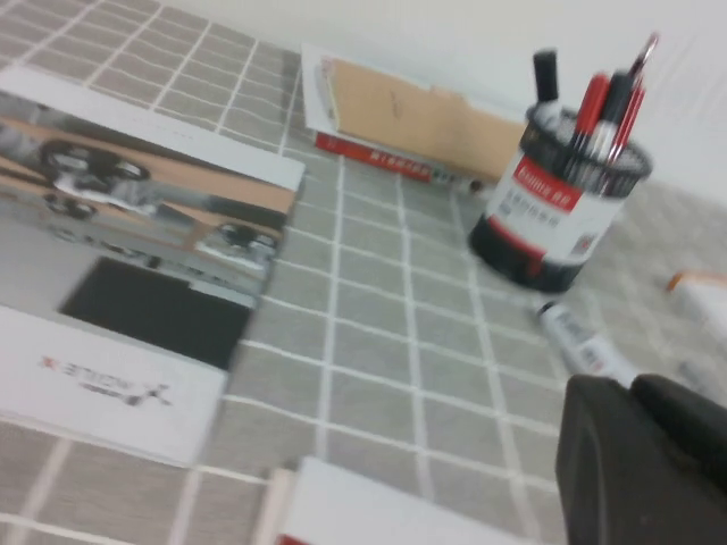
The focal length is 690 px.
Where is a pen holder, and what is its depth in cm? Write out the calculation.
Location: (558, 210)
Edges: (516, 283), (584, 150)
Size in pixels = sqrt((584 - 516)**2 + (283 - 150)**2) = 149 px
Real size ~ 9.9 cm
Distance = focal length * real size / size in pixels = 690 * 9.9 / 149 = 45.8 cm
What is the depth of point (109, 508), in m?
0.238
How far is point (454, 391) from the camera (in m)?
0.358
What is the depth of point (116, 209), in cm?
38.0
